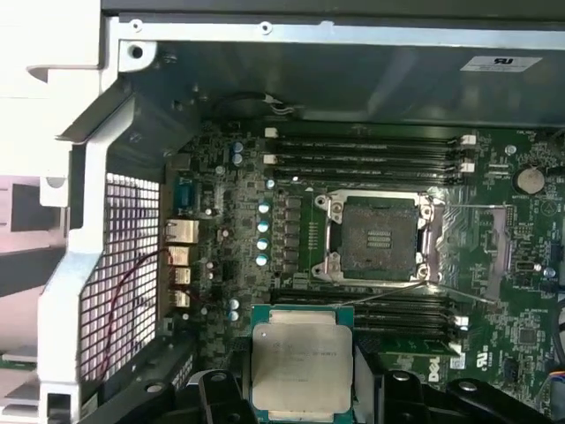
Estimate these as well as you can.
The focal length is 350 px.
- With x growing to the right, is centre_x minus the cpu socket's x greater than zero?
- No.
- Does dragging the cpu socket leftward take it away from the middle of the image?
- No.
